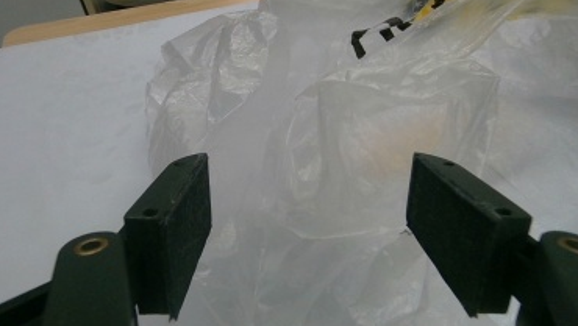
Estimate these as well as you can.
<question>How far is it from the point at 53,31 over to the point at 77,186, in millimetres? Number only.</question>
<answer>269</answer>
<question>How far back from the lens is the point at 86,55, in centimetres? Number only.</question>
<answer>31.6</answer>
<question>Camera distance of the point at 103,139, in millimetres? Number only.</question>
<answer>239</answer>
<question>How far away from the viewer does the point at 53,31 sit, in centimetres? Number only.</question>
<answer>37.3</answer>
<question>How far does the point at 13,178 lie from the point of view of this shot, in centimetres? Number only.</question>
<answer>21.2</answer>
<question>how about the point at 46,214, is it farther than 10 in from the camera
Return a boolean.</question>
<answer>false</answer>
